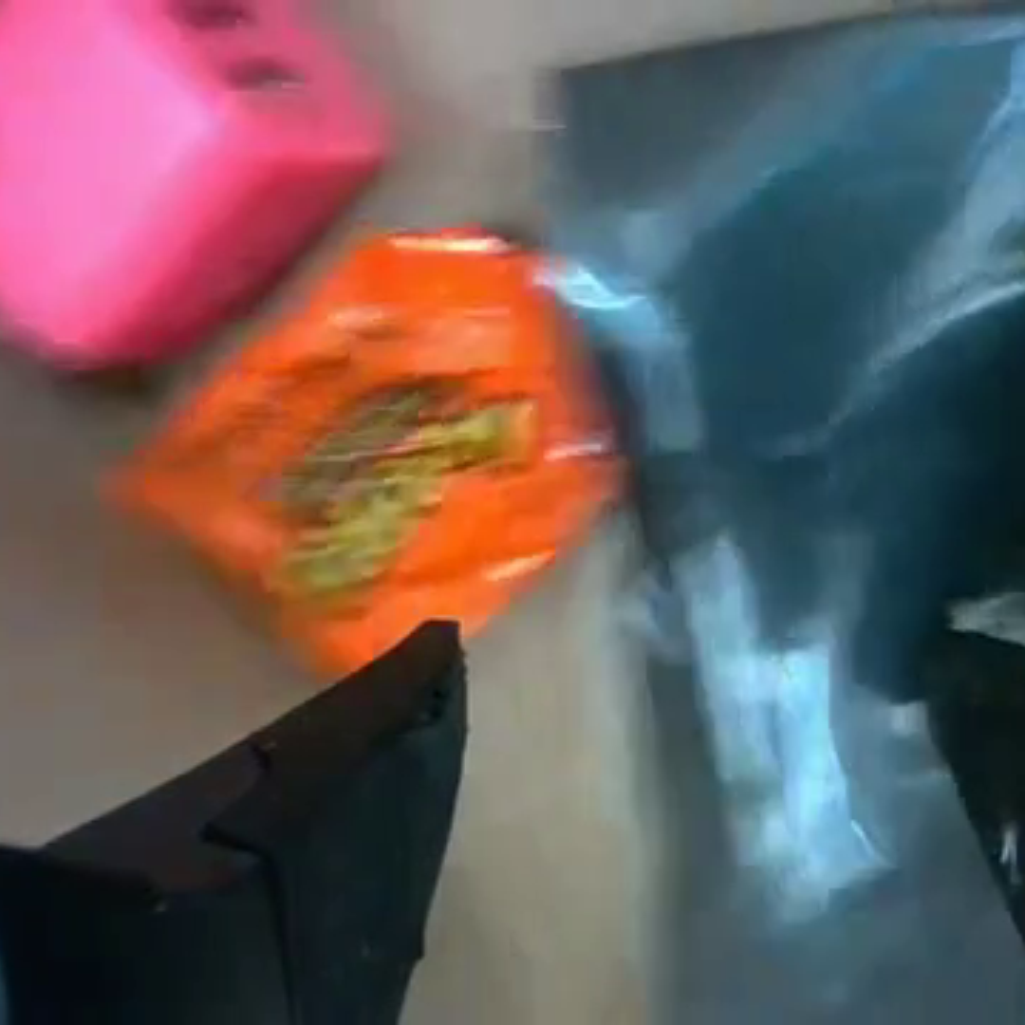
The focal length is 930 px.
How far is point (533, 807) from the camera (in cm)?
15.3
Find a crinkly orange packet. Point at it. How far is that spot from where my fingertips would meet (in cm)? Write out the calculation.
Where the fingertips would meet: pixel (727, 671), depth ≈ 10.9 cm
Crinkly orange packet: pixel (377, 442), depth ≈ 13.5 cm
Ahead = object depth − fingertip depth = 13.5 − 10.9 = 2.6 cm
Right of the fingertips ≈ -4.9 cm
Down from the fingertips ≈ -2.9 cm
Distance = √(ahead² + right² + down²) = √(2.6² + (-4.9)² + (-2.9)²) = 6.3 cm
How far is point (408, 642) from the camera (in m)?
0.095
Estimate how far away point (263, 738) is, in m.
0.073
